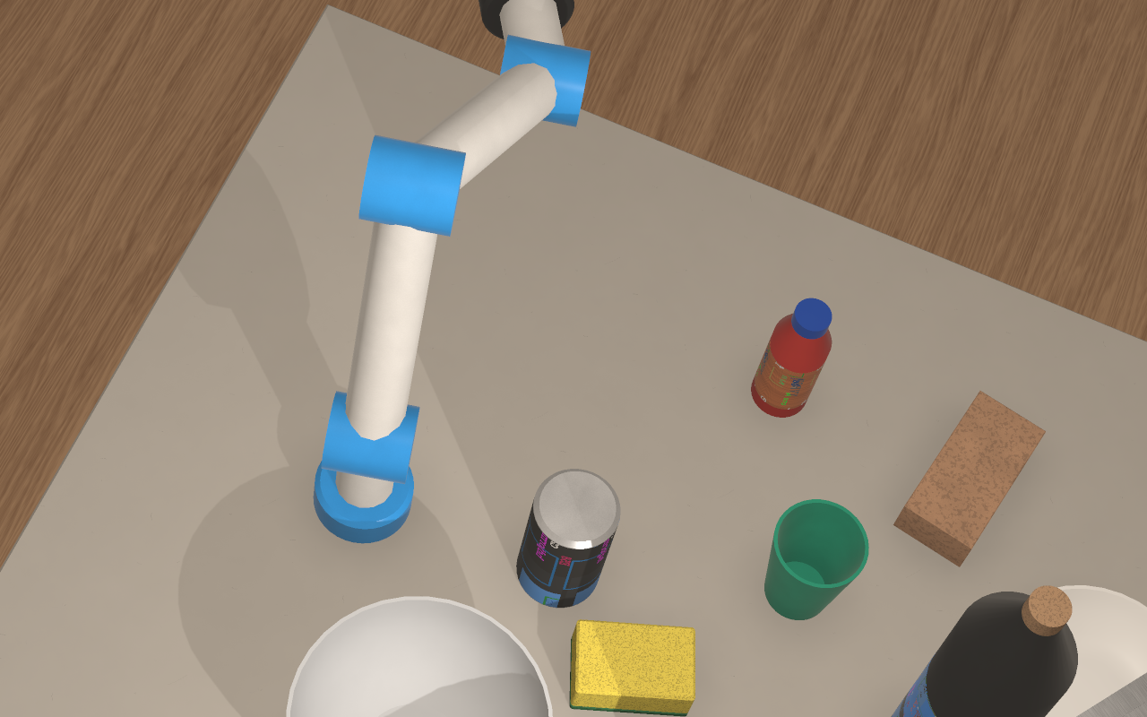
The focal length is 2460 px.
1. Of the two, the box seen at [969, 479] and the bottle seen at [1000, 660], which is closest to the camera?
Pretty sure it's the bottle.
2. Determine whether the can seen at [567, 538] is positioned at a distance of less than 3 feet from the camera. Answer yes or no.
no
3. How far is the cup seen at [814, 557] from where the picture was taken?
The cup seen at [814, 557] sits about 6.4 feet away.
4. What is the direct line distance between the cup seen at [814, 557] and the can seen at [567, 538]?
Close to 0.8 feet.
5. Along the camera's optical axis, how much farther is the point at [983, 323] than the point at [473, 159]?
It's 1.2 feet deeper.
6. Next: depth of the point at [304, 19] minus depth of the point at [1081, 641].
It's 3.4 feet deeper.
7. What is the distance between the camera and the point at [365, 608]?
6.0 feet, roughly.
